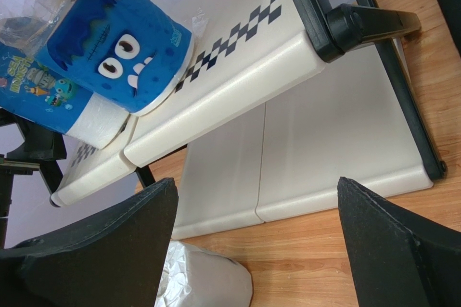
If the plain white roll at column 97, row 126 were pushed a little toward the right edge of the frame, would it get farther from the centre?
a: no b: yes
a
If y increases upward from the bottom of the image, is the y of the plain white roll at column 97, row 126 minus the y of the blue-printed paper roll at column 118, row 47 negative or positive?
a: positive b: negative
b
